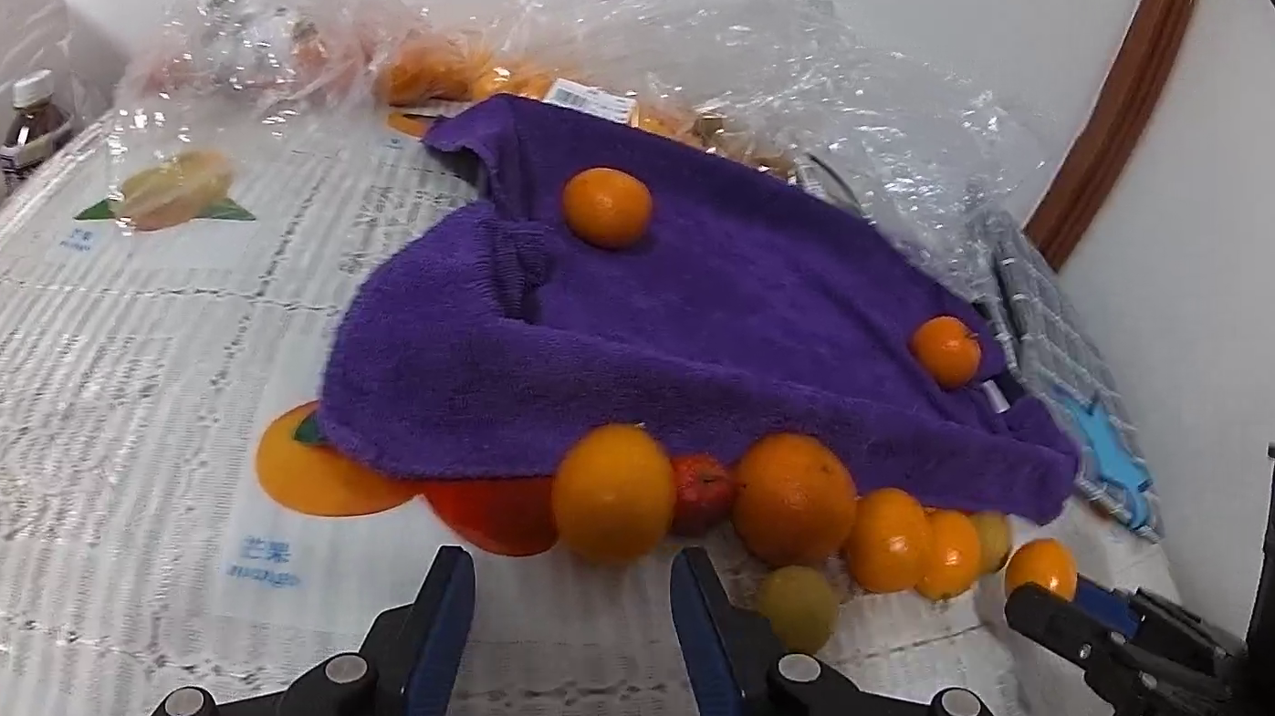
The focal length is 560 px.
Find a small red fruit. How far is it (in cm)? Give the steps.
Location: (702, 483)
Opposite edges: (702, 533), (704, 454)
Span in the image = √((704 − 702)² + (533 − 454)²) = 79 px
Physical span ≈ 2.3 cm
Depth = focal length × physical span / span in the image = 560 × 2.3 / 79 = 16.3 cm
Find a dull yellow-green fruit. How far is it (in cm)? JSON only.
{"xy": [799, 603], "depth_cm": 13.3}
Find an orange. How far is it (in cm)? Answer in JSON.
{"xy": [793, 487], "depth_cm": 14.9}
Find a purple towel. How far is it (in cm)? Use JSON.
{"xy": [757, 310], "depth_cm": 25.5}
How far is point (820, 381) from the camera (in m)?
0.232
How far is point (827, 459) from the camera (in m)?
0.157
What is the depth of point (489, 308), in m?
0.139
